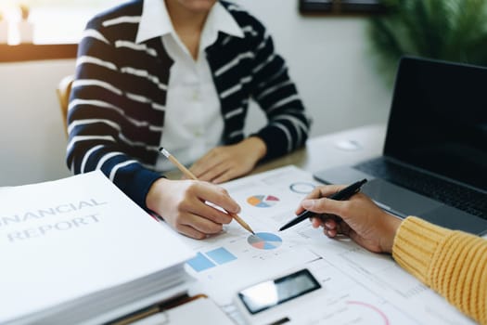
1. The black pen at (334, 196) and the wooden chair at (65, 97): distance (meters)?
It's about 0.574 m.
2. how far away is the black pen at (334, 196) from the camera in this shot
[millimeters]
It's roughly 951 mm from the lens.
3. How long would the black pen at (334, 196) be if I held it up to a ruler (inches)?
Roughly 5.7 in at its longest.
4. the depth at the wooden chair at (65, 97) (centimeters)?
The depth is 123.5 cm.
